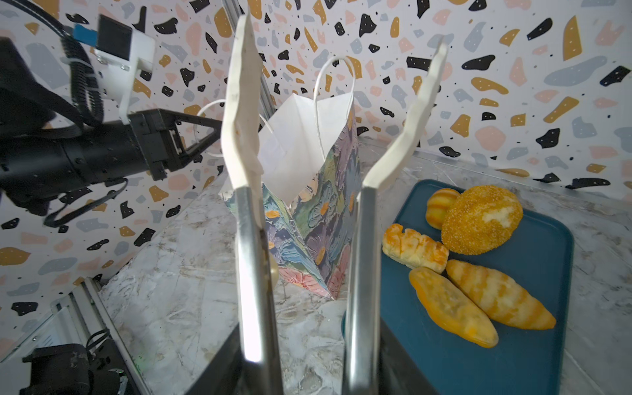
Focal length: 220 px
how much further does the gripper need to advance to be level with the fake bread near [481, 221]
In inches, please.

Approximately 9.6 inches.

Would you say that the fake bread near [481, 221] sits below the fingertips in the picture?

No.

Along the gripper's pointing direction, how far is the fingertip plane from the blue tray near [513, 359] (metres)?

Something like 0.118 metres.

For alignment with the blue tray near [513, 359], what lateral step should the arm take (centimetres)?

Approximately 28.9 centimetres to the right.

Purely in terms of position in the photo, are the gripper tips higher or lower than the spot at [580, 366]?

The gripper tips are higher in the photo.

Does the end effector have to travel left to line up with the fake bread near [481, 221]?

No

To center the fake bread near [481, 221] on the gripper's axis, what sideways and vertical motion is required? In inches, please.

Move 11.1 inches to the right and 4.4 inches down.

